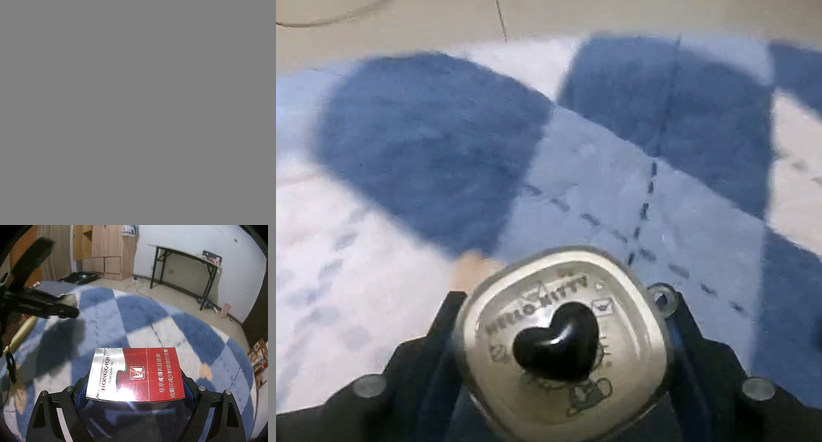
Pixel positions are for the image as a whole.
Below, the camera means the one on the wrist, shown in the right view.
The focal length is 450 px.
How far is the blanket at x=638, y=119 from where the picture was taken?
9.2 in
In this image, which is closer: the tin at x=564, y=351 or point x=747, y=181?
the tin at x=564, y=351
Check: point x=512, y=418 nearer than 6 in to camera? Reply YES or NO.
YES
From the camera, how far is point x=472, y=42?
42.1 in
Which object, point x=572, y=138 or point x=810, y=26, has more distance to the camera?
point x=810, y=26
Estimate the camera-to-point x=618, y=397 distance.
3.5 in
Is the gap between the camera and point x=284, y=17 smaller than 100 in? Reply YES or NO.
YES
